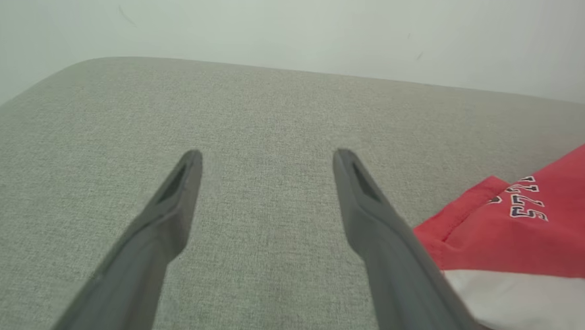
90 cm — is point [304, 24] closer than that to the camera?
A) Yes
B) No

A

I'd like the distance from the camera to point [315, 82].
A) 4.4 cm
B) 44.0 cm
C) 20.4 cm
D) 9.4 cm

B

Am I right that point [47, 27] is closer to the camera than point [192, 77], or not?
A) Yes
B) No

B

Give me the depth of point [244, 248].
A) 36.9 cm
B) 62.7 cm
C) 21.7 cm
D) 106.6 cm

C

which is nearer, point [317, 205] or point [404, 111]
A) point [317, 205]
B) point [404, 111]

A

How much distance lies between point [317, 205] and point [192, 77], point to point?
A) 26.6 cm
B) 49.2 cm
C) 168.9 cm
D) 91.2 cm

A

